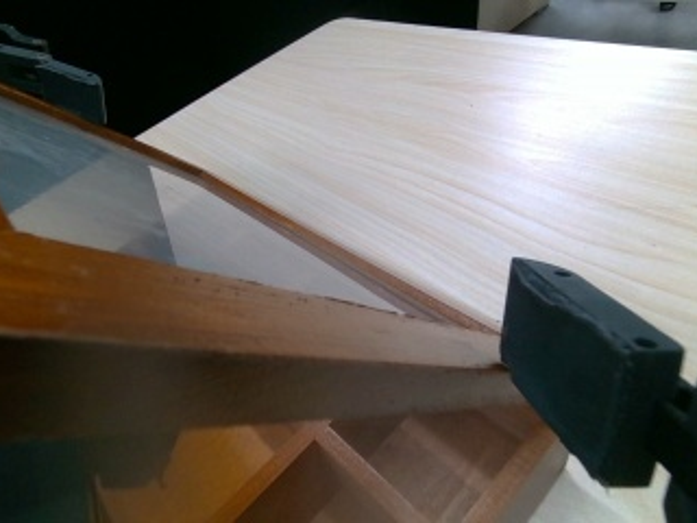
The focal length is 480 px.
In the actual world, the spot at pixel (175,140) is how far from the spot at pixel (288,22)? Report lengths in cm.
I'd say 60.9 centimetres.

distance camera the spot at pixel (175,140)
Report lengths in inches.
Looks like 20.6 inches.

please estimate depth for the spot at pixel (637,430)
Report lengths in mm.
70 millimetres, roughly.

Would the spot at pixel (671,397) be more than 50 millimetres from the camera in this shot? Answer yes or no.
Yes

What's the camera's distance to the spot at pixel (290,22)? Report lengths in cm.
Roughly 100.5 centimetres from the viewpoint.

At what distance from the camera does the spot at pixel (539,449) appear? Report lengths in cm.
It's roughly 16.7 centimetres from the lens.

